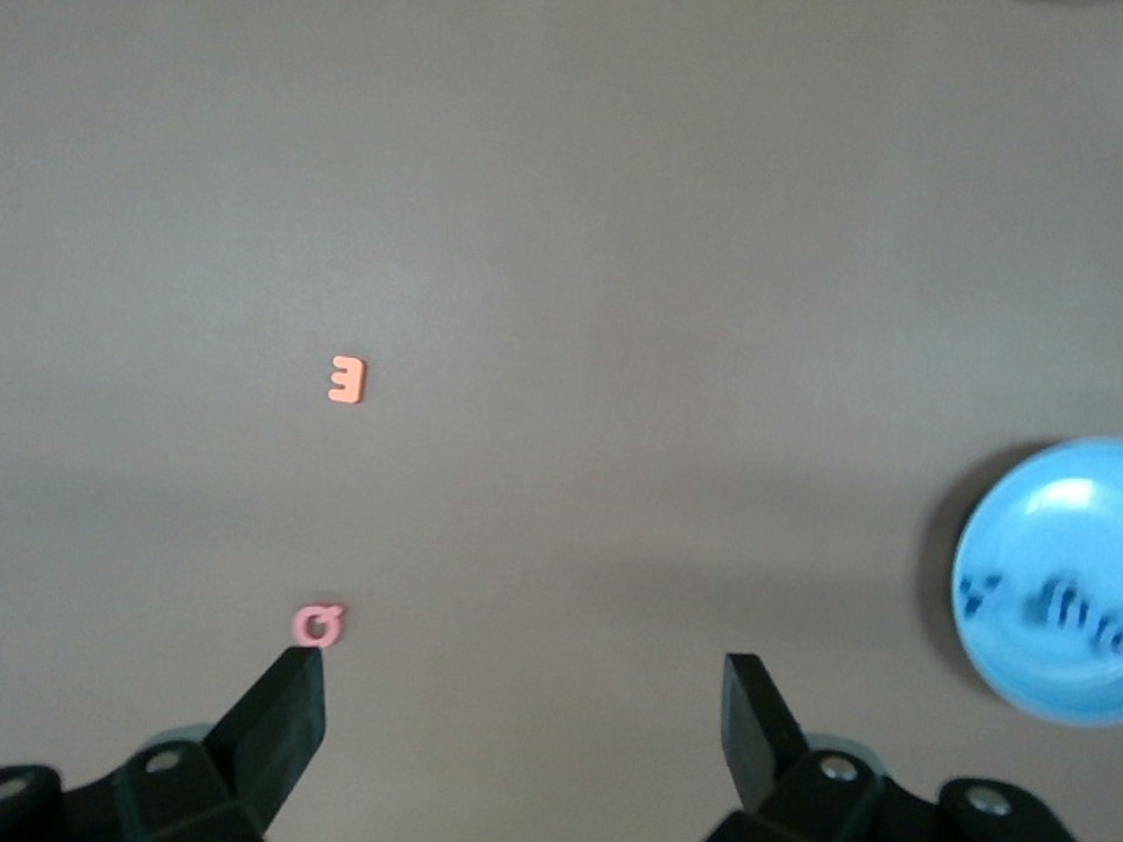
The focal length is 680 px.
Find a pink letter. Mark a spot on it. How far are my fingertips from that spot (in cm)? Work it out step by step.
Where the fingertips would meet: pixel (524, 685), depth ≈ 16.4 cm
Pink letter: pixel (316, 625), depth ≈ 49.6 cm
Forward = object depth - fingertip depth = 49.6 - 16.4 = 33.2 cm
Right of the fingertips ≈ -17.3 cm
Down from the fingertips ≈ 8.2 cm
Straight-line distance = sqrt(forward^2 + right^2 + down^2) = sqrt(33.2^2 + (-17.3)^2 + 8.2^2) = 38.3 cm
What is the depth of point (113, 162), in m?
0.480
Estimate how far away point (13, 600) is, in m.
0.499
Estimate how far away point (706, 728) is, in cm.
50.1
